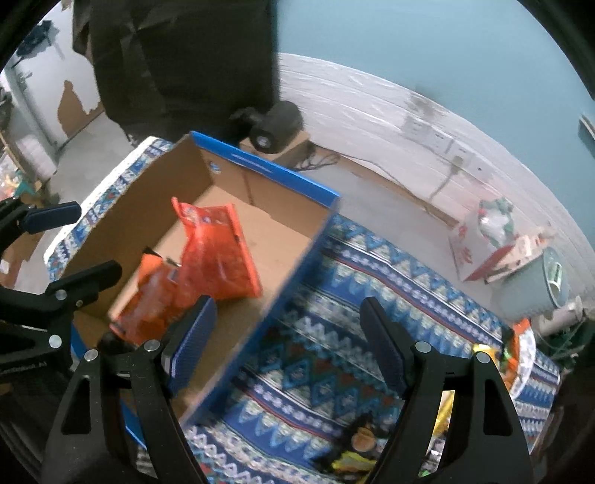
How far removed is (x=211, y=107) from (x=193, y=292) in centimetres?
62.1

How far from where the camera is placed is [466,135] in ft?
1.611

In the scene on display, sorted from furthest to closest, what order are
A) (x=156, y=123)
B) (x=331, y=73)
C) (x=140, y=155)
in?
(x=331, y=73)
(x=156, y=123)
(x=140, y=155)

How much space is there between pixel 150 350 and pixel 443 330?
338mm

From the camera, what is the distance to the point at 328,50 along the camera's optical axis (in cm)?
55.0

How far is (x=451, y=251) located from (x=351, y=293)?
2.300 ft

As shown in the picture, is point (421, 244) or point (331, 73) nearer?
point (331, 73)

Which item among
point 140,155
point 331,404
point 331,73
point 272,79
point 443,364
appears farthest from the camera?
point 272,79

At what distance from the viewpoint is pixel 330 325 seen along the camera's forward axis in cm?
25.5

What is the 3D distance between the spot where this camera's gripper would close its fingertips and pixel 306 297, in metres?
0.157

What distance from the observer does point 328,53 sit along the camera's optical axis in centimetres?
56.0

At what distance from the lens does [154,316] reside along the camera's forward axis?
0.201 meters

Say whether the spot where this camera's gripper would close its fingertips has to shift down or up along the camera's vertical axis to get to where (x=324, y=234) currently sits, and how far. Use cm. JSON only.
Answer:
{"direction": "up", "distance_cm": 4.3}

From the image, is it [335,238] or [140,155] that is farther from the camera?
[140,155]

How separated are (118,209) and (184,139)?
0.427 ft

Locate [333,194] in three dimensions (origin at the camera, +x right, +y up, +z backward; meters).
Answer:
(0.044, 0.046, -0.218)

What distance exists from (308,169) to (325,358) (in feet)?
2.598

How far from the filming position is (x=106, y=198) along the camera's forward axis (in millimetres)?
370

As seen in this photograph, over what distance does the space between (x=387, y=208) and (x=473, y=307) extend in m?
0.615

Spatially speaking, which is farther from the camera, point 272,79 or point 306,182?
point 272,79

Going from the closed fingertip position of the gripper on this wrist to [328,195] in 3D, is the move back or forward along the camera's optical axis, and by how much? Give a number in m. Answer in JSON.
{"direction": "forward", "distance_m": 0.095}

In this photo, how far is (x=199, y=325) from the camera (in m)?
0.090

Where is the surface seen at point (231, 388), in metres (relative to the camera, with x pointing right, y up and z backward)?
(-0.069, -0.176, -0.229)

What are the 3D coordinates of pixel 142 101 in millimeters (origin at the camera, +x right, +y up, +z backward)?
(-411, 393, -458)

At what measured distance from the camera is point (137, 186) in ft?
0.800

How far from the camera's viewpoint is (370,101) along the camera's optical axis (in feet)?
2.050

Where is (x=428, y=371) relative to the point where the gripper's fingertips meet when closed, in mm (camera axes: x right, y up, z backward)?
(45, -6, 73)
